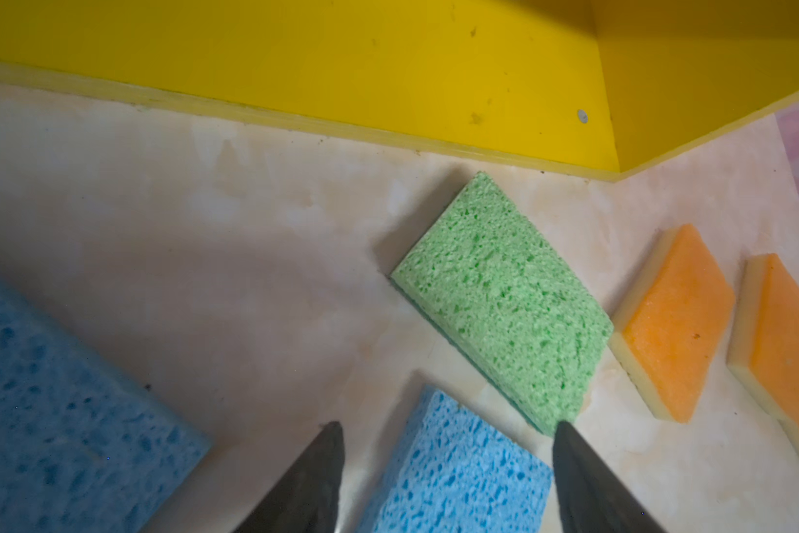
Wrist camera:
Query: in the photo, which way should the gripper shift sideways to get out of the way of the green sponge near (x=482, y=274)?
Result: Left
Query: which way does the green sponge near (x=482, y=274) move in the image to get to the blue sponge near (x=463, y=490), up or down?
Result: Down
